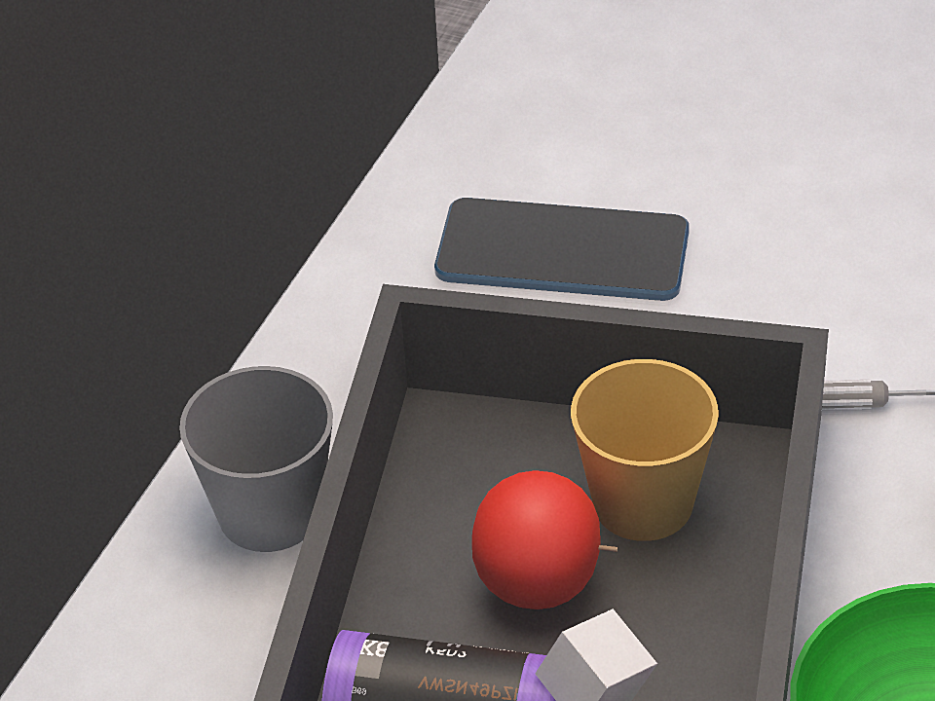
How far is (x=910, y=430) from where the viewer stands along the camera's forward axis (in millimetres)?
1437

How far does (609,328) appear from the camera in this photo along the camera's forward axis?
1.407m

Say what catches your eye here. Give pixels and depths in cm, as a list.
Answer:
- cup (644,429): 140.1 cm
- screwdriver (861,394): 143.9 cm

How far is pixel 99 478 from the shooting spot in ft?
6.459

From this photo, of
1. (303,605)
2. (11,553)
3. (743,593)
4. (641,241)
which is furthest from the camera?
(11,553)

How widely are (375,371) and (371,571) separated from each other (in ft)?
0.369

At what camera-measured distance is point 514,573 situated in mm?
1304

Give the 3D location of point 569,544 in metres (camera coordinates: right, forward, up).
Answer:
(0.054, 1.303, -0.103)

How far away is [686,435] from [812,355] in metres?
0.084

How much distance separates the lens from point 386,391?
1.410 meters

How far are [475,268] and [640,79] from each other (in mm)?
224

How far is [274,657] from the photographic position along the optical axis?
124.3 cm

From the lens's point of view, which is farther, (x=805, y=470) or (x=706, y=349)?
(x=706, y=349)

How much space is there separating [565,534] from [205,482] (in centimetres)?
20.5

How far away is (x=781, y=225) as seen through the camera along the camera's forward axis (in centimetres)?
156.7

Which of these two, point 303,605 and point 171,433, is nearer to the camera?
point 303,605

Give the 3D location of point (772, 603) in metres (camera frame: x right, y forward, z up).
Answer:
(0.156, 1.254, -0.129)

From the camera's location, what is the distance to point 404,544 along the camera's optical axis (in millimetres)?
1387
